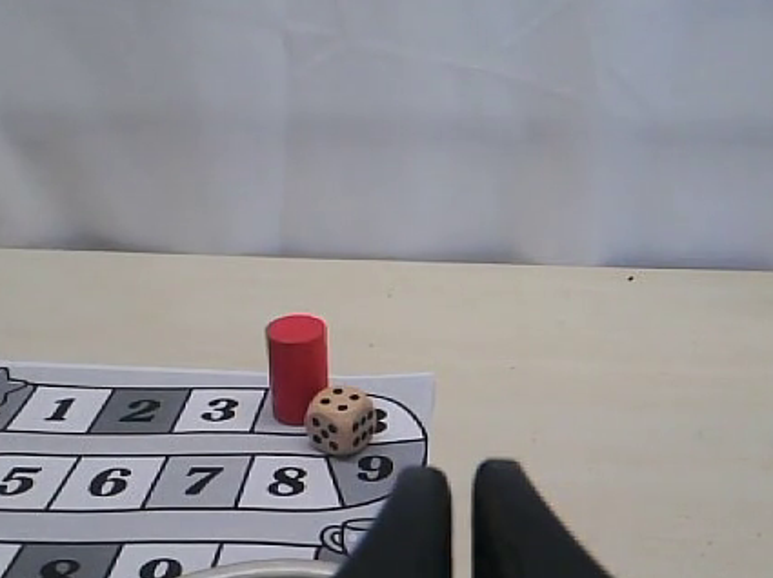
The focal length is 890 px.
Looking at the picture, what's the actual width of the beige die, in m? No need to be exact.
Answer:
0.04 m.
Estimate, in the real 3D scene, the distance from the board @ x=50, y=491 to the beige die @ x=341, y=415. Use m. No need to be exact.
Answer:
0.15 m.
Estimate the camera's range to the beige die. Use m. No need to be exact.
Answer:
0.47 m.
how far away is the board from the camera in this shot
Use m. No need to be exact.
Answer:
0.46 m.
